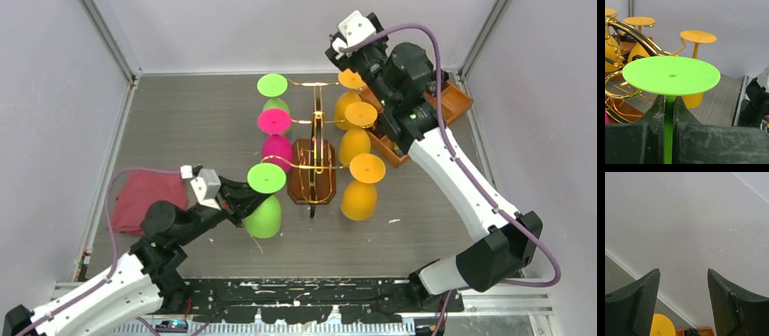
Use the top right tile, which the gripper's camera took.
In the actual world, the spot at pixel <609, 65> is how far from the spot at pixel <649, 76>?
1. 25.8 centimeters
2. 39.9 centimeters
2
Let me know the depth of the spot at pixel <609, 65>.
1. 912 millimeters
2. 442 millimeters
2
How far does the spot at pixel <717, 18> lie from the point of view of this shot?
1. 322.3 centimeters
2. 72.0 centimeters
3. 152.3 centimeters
2
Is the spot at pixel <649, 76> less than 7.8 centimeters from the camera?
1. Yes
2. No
2
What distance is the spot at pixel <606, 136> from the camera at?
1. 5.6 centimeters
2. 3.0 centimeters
2
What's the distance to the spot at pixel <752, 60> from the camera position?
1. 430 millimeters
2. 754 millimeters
2
